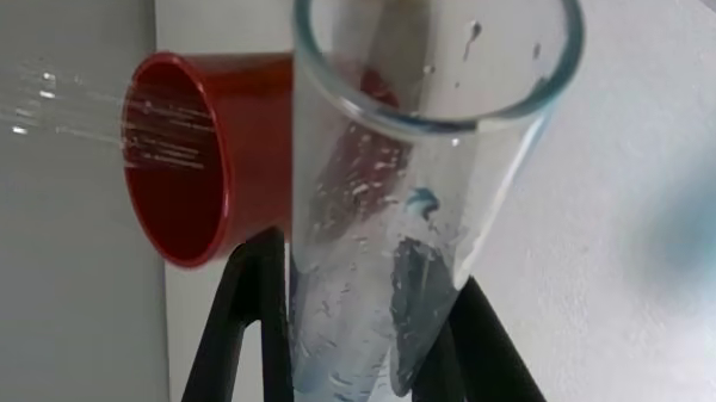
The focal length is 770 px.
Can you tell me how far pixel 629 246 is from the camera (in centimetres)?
25.9

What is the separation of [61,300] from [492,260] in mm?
287

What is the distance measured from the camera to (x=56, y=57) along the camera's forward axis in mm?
430

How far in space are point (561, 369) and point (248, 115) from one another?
0.14m

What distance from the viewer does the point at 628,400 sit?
0.873 ft

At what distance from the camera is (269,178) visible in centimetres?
27.9

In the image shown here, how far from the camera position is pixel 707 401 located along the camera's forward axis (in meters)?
0.25

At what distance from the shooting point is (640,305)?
25.9 cm

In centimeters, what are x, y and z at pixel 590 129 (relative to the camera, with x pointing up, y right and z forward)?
(2.2, 7.5, 26.4)

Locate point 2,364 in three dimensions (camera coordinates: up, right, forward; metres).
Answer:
(-0.099, -0.217, 0.442)

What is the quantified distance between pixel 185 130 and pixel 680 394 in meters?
0.21

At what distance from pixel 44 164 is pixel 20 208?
0.03 meters

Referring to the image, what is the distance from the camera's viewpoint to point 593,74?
0.857 ft

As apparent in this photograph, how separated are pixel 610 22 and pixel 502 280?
9.8cm

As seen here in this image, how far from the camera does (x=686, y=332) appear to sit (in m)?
0.25

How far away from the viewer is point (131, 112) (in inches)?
12.23

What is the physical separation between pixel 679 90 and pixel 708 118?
12 mm

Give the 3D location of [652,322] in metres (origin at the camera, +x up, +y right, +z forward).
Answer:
(-0.040, 0.094, 0.257)
